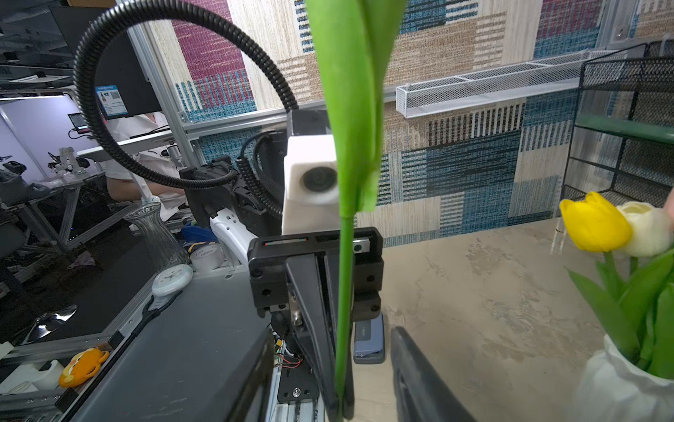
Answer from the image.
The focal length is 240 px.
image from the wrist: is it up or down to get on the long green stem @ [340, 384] down
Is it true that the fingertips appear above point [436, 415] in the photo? yes
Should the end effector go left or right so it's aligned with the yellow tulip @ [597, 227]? right
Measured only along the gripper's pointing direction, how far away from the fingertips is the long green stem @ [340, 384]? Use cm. roughly 0.7 cm
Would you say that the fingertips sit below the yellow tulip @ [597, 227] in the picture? yes
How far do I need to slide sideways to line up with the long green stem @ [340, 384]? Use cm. right: 0.3 cm
